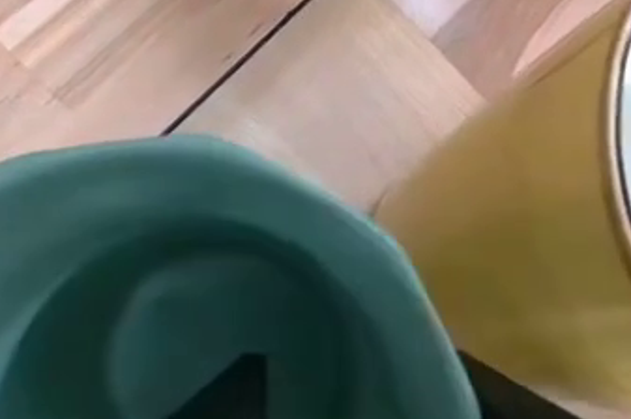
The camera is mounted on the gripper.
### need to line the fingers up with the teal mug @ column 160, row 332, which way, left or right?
Left

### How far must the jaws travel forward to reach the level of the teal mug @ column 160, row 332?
1.3 centimeters

